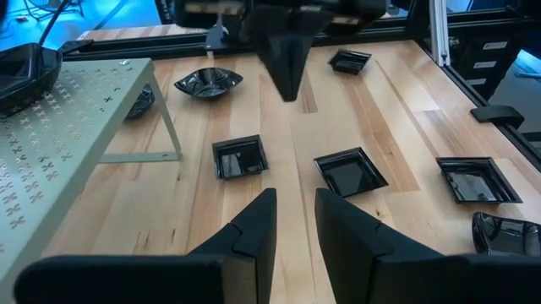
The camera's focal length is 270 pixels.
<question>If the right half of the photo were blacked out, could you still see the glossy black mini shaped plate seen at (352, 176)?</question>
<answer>No</answer>
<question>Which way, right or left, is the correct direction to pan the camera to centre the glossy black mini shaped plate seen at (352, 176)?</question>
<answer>Right</answer>
